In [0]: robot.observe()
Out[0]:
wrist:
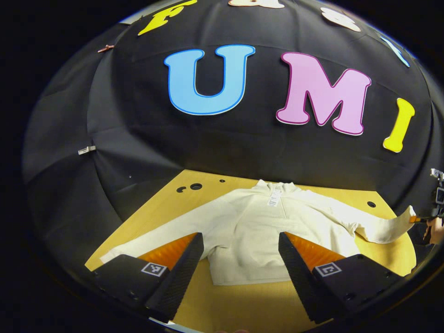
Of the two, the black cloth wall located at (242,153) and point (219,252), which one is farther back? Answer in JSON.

{"estimate": "black cloth wall located at (242,153)"}

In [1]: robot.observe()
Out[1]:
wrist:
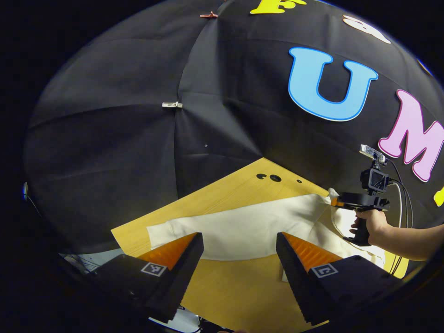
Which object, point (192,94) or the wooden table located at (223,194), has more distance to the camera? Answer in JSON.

{"estimate": "point (192,94)"}

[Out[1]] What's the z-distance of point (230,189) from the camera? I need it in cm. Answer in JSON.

{"estimate_cm": 51.0}

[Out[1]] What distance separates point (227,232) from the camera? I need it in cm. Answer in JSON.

{"estimate_cm": 33.7}

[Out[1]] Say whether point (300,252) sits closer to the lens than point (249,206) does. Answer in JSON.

{"estimate": true}

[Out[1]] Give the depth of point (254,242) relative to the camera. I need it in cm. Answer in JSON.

{"estimate_cm": 31.9}

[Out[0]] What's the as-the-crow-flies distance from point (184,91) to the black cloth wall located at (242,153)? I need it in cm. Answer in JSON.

{"estimate_cm": 35.4}

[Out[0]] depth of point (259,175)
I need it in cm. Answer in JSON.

{"estimate_cm": 64.1}

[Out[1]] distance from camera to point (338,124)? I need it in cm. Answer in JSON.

{"estimate_cm": 38.3}

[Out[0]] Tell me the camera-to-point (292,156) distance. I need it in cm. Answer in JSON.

{"estimate_cm": 52.5}

